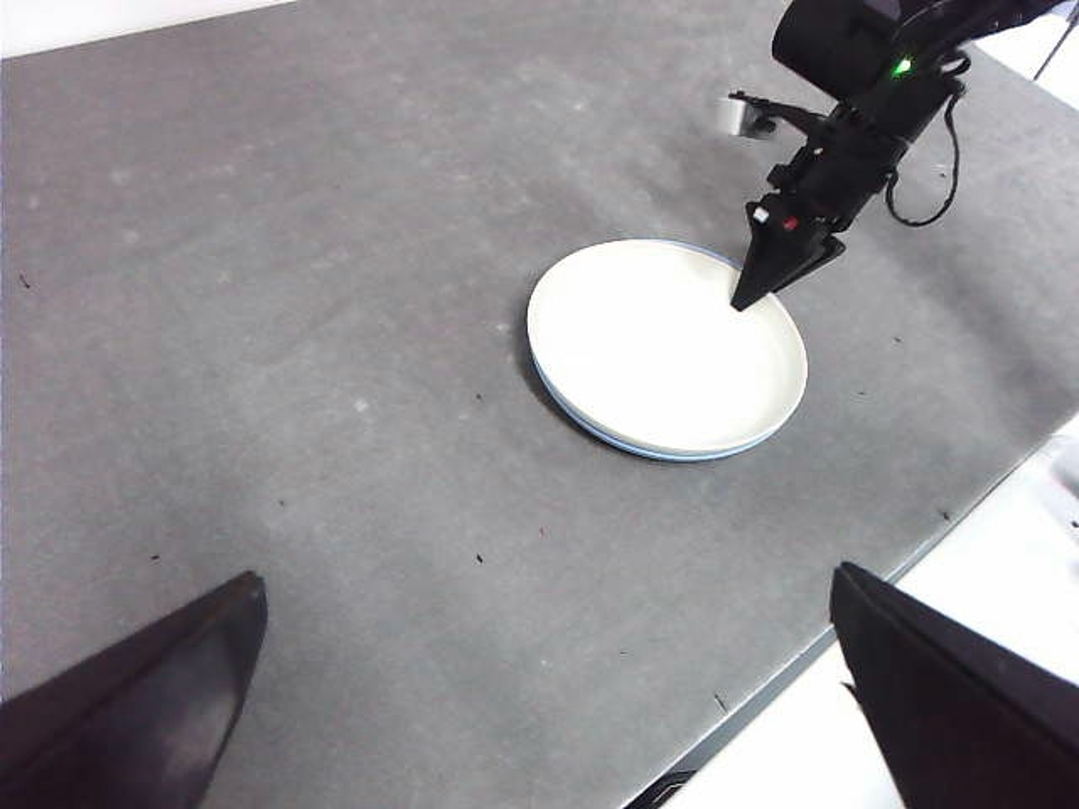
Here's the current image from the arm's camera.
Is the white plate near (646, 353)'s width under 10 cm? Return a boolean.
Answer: false
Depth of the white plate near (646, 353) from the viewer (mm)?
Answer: 563 mm
